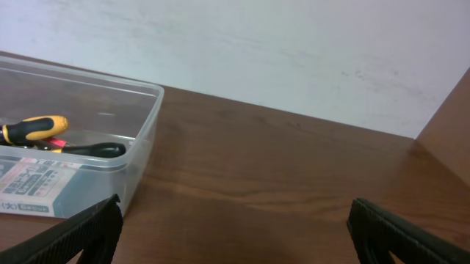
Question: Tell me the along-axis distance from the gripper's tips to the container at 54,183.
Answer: roughly 0.140m

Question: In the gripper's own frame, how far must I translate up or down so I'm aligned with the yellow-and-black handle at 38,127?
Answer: down by 0.051m

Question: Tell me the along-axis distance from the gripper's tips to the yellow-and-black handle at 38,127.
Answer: roughly 0.204m

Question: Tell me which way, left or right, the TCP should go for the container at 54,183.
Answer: left

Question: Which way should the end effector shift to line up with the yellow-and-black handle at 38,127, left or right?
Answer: left

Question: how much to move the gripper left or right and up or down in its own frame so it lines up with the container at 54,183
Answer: left by 0.198m; down by 0.091m

